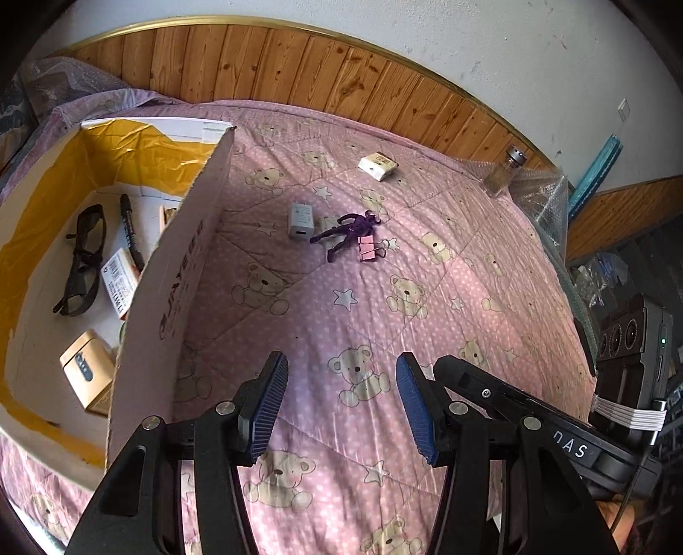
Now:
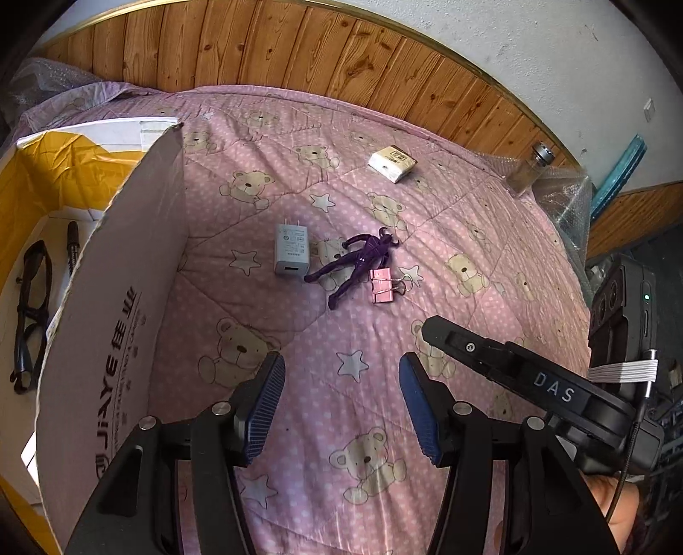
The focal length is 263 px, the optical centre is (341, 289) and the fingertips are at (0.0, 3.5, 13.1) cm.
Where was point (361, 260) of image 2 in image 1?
[351, 230]
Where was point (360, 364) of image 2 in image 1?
[351, 299]
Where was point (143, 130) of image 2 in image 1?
[205, 128]
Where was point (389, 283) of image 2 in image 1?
[372, 246]
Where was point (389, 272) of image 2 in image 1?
[372, 239]
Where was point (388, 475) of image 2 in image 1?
[375, 386]
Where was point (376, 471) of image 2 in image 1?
[365, 381]
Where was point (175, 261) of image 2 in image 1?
[215, 225]
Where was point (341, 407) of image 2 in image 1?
[337, 326]
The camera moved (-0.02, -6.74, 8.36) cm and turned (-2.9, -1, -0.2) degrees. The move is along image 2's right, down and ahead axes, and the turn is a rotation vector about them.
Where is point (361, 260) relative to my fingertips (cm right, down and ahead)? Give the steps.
Match in image 1: (351, 230)
Lens distortion: small
With the camera's turn undone = (351, 230) rotated by (2.9, 1, 0.2) degrees = (356, 216)
Disparity in y = 216 - 260 = -44 px
Pixels from centre = 216 - 289 = -73 px
Depth = (focal length * move down - pixels from centre * move ahead) / disparity = (263 * (-6.74) - (-73) * 8.36) / (-44) = (-1772.62 - (-610.28)) / (-44) = -1162.34 / (-44) = 26.4 cm
Right of the camera = (x - centre x) * depth / focal length = (361 - 341) * 26.4 / 263 = 2.0 cm
Down from the camera = (y - centre y) * depth / focal length = (260 - 289) * 26.4 / 263 = -2.9 cm
Offset = (right, down, depth) - fingertips = (2.0, -2.9, 26.4) - (0.0, 3.5, 13.1) = (2.0, -6.4, 13.3) cm
If I closed now, would that point be between the fingertips? no
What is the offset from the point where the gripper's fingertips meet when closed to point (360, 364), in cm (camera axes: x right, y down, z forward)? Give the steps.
Match in image 1: (351, 299)
Lens distortion: small
With the camera's turn undone = (351, 299) rotated by (2.9, 1, 0.2) degrees = (356, 286)
Disparity in y = 286 - 364 = -78 px
Pixels from centre = 286 - 289 = -3 px
Depth = (focal length * move down - pixels from centre * move ahead) / disparity = (263 * (-6.74) - (-3) * 8.36) / (-78) = (-1772.62 - (-25.08)) / (-78) = -1747.54 / (-78) = 22.4 cm
Right of the camera ≈ 1.7 cm
Down from the camera ≈ 6.5 cm
Offset = (right, down, depth) - fingertips = (1.7, 6.5, 22.4) - (0.0, 3.5, 13.1) = (1.7, 3.0, 9.3) cm
If I closed now, would that point be between the fingertips? no
